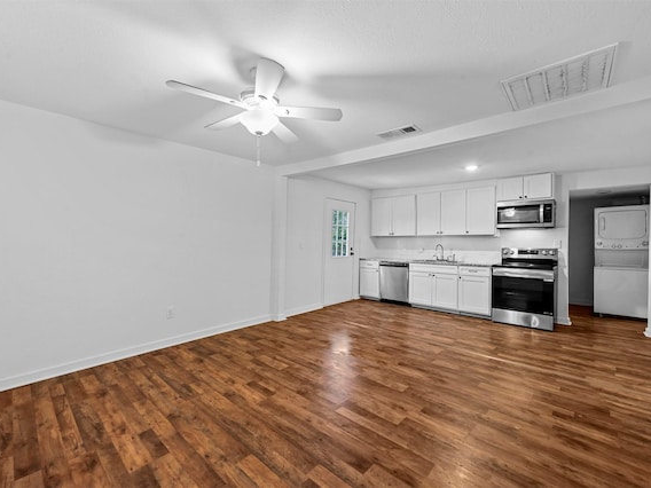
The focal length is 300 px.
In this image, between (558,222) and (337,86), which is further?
(558,222)

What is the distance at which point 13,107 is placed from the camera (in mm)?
2623

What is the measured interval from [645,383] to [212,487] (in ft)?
12.2

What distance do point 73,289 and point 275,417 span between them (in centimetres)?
241

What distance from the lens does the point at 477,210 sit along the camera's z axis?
217 inches

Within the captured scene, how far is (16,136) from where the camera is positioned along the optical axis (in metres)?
2.64

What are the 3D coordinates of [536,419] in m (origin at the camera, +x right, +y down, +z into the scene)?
(1.53, 1.27, 2.19)

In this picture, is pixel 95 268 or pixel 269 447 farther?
pixel 95 268

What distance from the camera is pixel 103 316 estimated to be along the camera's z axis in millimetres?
3156

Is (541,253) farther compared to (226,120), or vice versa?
(541,253)

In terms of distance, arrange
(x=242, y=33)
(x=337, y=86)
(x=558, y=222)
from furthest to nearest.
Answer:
(x=558, y=222) → (x=337, y=86) → (x=242, y=33)

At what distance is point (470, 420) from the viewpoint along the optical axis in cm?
217

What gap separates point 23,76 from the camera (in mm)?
2189

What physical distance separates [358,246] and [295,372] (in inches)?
161

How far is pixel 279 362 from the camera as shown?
10.3 ft

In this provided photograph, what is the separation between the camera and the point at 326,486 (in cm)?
158

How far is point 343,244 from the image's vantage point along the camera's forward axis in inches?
249

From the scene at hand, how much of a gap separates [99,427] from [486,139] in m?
4.04

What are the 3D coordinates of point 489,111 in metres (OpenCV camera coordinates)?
(1.45, -1.17, 2.67)

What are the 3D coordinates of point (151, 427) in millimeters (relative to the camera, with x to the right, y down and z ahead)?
(-1187, 1257, 2054)

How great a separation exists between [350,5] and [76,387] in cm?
354

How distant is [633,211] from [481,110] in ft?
15.1

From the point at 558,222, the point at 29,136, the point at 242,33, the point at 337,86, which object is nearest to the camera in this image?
the point at 242,33
